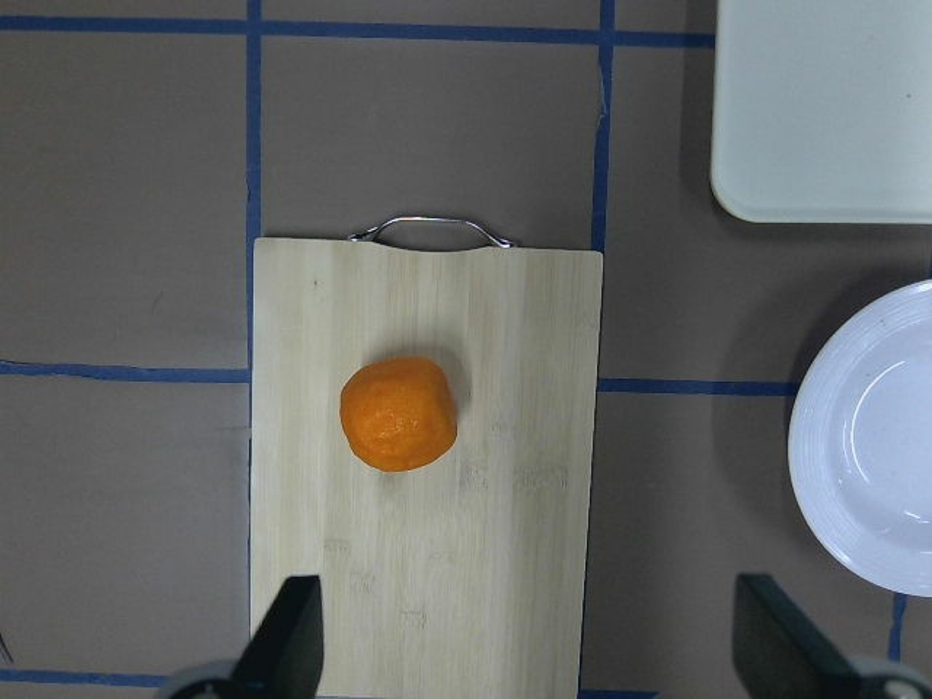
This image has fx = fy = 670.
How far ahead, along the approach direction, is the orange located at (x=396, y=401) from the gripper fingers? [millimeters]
257 mm in the pointing direction.
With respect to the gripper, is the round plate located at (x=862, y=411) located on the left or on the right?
right
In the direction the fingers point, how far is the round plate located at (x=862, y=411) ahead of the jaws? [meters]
Estimated 0.321 m.
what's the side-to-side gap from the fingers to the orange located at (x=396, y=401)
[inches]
2.3 in left or so.
